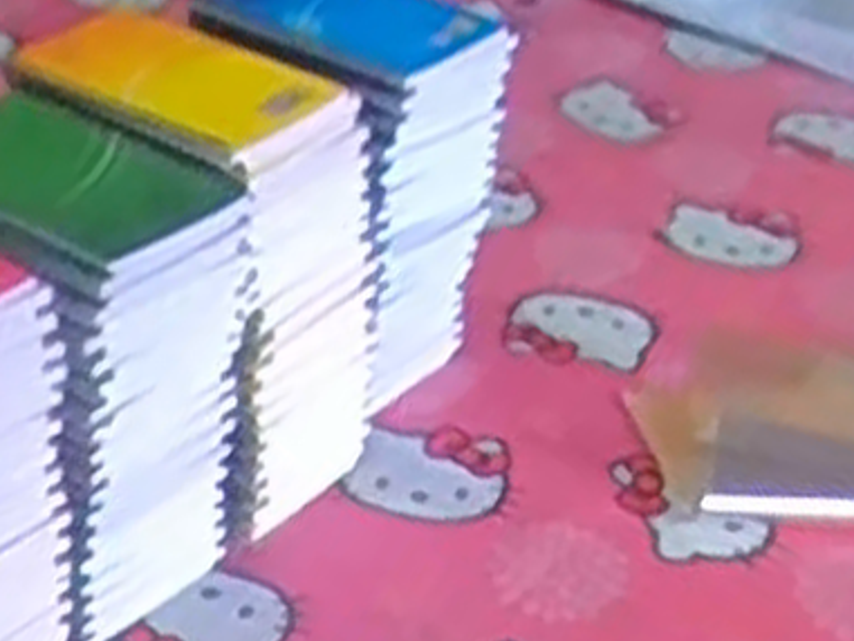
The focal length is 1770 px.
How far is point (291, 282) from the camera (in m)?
0.77
